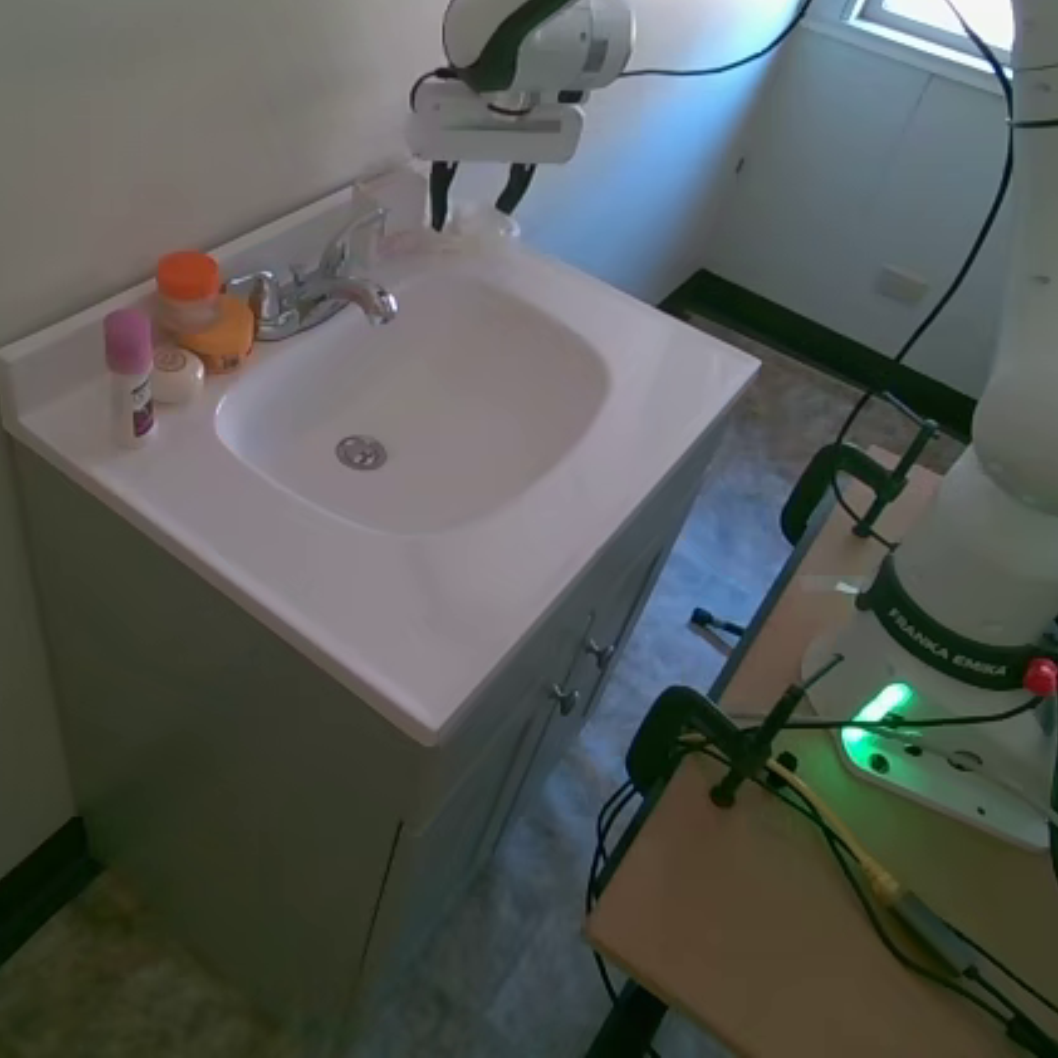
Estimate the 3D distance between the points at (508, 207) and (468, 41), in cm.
30.3
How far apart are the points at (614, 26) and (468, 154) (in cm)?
22.6
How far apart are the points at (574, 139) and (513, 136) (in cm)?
7.2
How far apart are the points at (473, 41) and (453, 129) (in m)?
0.19
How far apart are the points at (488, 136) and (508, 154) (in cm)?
3.6
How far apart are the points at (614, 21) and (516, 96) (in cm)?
14.2
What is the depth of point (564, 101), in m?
1.05
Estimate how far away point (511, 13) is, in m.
0.83
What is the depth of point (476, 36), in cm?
86.2
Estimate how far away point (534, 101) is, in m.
1.03
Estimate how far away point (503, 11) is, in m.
0.84
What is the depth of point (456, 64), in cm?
89.3
